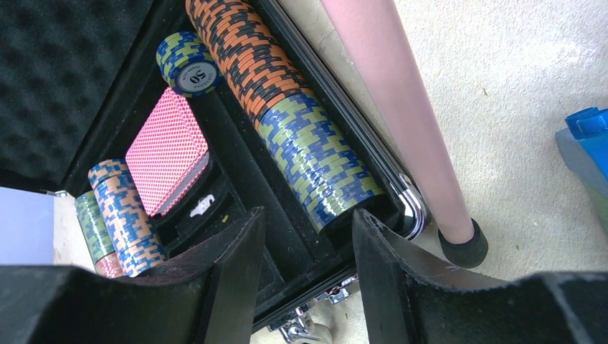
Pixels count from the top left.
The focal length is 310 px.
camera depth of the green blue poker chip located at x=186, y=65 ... 0.209 m
